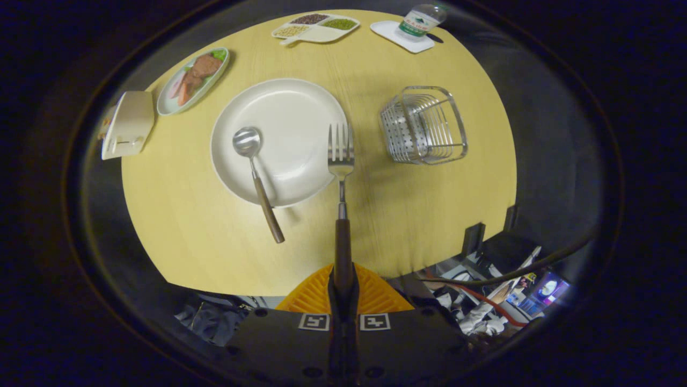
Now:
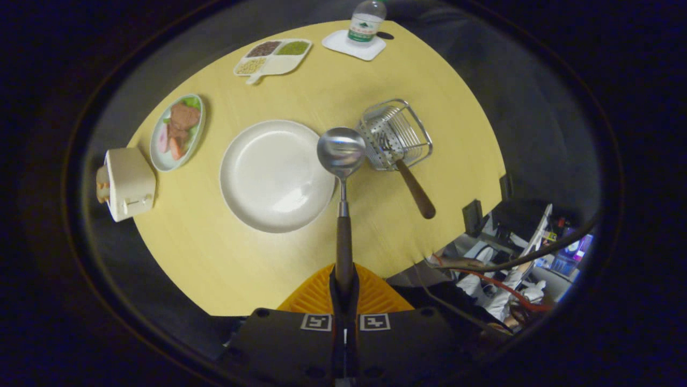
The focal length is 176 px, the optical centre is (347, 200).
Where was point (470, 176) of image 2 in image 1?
[484, 194]
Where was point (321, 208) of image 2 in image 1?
[316, 189]
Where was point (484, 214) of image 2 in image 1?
[484, 239]
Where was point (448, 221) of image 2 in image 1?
[448, 238]
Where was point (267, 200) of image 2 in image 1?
[257, 165]
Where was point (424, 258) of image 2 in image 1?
[413, 270]
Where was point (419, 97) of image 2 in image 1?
[456, 100]
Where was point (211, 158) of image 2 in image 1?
[215, 109]
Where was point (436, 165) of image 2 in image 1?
[454, 175]
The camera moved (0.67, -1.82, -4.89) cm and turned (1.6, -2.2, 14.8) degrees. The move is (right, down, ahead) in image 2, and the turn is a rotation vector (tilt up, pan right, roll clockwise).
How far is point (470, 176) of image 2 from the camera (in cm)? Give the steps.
Same point in image 1: (484, 194)
Lens distortion: too large to triangulate
Depth by eye ≈ 34.6 cm
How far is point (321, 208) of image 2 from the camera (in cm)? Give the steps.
Same point in image 1: (316, 189)
Lens distortion: small
Corrected for the turn = (316, 189) rotated by (-1.6, 2.2, -14.8) degrees = (322, 201)
Disparity in y = 201 - 208 = -7 px, too small to triangulate
Depth by eye ≈ 28.2 cm
